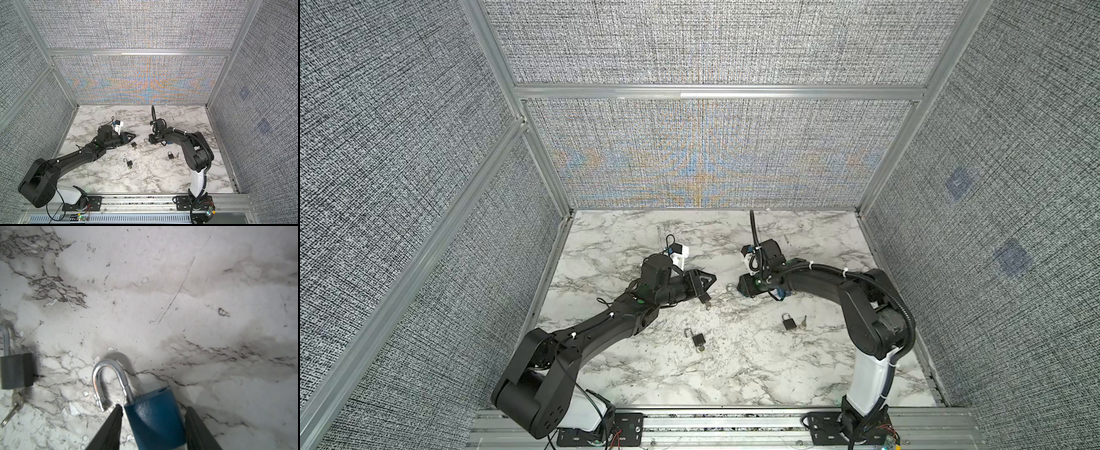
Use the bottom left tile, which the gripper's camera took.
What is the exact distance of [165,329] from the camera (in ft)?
0.352

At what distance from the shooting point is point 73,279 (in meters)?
0.128

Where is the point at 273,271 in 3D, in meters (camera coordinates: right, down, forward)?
(0.085, -0.043, 0.090)

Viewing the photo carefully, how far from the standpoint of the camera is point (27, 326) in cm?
14.0

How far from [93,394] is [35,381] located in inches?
2.45

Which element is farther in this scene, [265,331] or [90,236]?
[90,236]

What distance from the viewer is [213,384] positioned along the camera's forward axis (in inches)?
3.89

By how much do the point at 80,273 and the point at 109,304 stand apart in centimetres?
4.0

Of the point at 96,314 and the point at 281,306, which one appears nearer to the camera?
the point at 281,306

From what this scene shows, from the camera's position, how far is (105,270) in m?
0.120

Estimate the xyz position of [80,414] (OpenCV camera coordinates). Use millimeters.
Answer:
(-59, 63, 125)

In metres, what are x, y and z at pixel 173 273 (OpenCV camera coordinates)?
(0.019, -0.047, 0.106)

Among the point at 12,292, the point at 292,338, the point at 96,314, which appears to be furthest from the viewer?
the point at 12,292

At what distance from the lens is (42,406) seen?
135 mm

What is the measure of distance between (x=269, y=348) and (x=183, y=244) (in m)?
0.094

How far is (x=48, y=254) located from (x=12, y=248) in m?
0.047

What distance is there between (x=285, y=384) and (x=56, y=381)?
0.181 m

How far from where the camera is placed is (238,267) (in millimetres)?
95

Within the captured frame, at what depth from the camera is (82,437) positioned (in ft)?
0.408

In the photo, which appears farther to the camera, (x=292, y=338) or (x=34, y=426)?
(x=34, y=426)

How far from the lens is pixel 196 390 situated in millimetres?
102

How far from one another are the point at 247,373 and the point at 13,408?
0.205 m

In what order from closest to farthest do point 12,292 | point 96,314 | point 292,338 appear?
point 292,338, point 96,314, point 12,292
